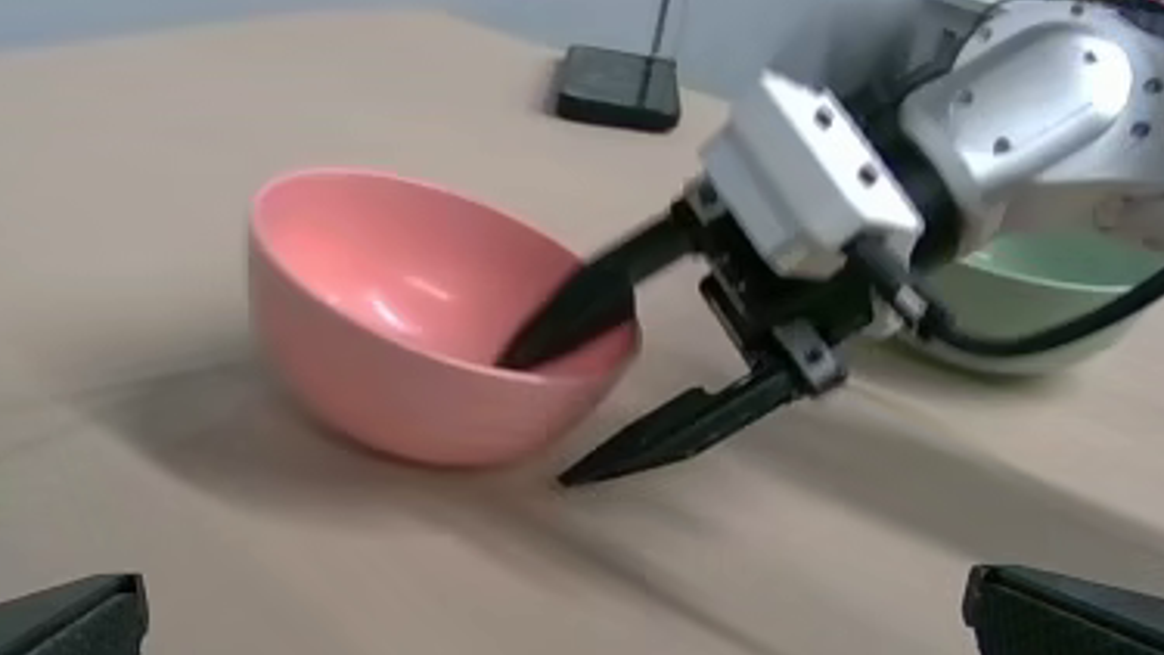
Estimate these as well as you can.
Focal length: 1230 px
Measured from the camera, the green bowl located at x=1022, y=284 is 45.8 cm away.
The pink bowl located at x=395, y=284 is at a depth of 43.3 cm.
The true width of the pink bowl located at x=395, y=284 is 11.2 cm.
